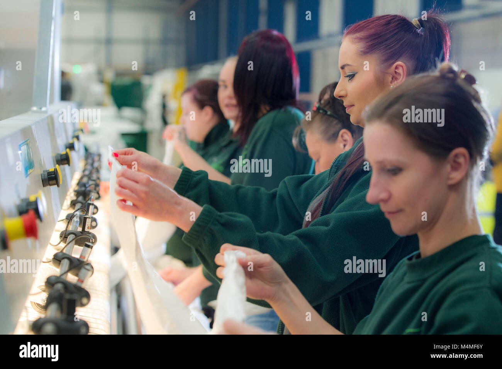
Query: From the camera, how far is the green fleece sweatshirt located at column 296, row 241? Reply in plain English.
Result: Roughly 1.38 meters from the viewpoint.
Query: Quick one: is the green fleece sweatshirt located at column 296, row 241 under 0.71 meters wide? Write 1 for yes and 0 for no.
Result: 1
